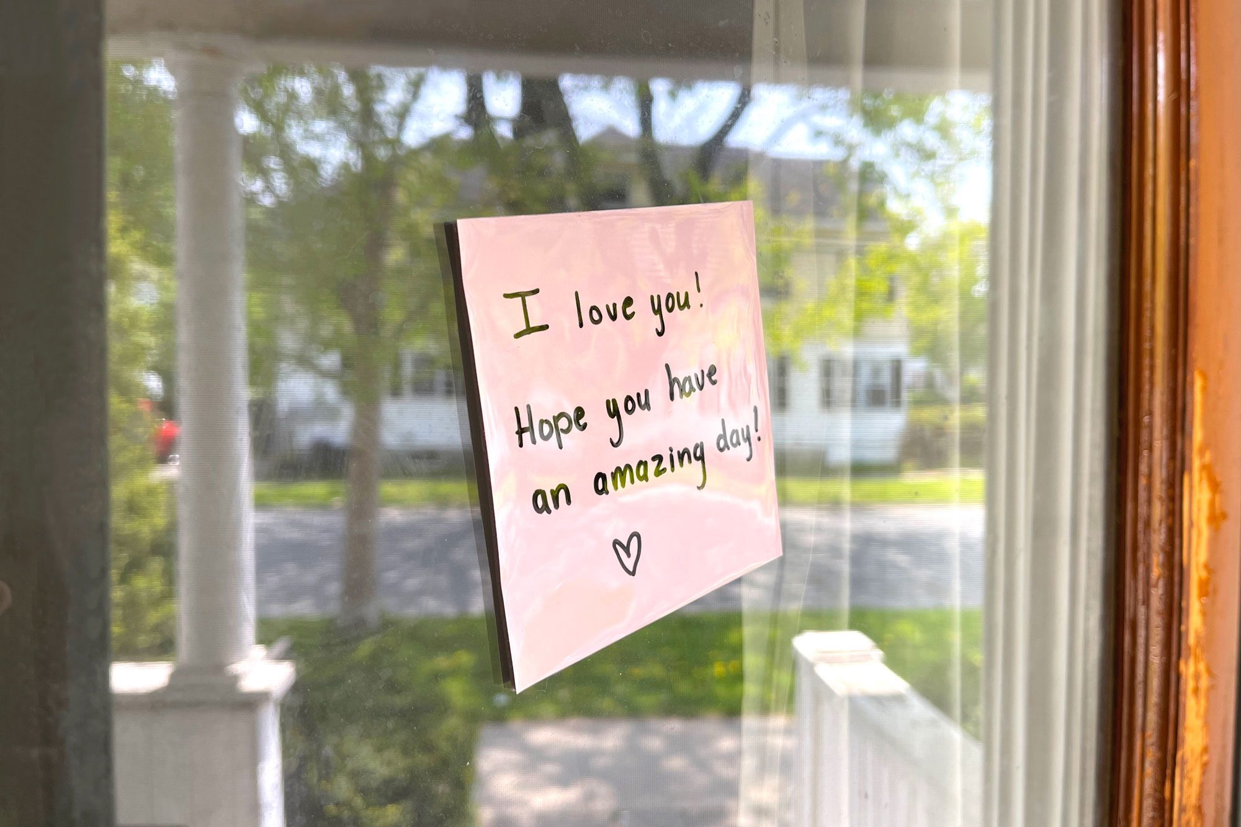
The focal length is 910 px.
Input: What depth does the camera see the pink sticky note at, in cm? Answer in a sentence.
Output: I'd estimate 15.6 cm.
Input: Tell me how long the pink sticky note is, end to end. (in cm) Tell me briefly.
Output: Looks like 7.6 cm.
